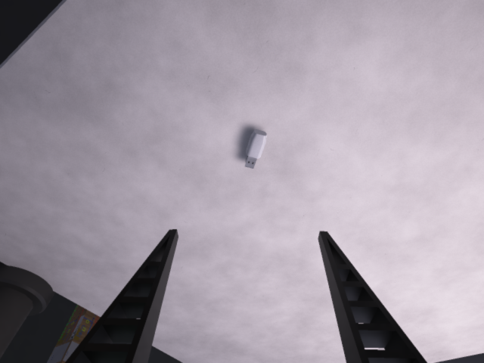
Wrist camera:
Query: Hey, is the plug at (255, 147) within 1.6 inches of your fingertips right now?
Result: no
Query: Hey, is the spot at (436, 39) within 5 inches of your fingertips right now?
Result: no
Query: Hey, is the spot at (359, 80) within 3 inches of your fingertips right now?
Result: no
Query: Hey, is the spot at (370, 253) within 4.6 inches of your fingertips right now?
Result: no
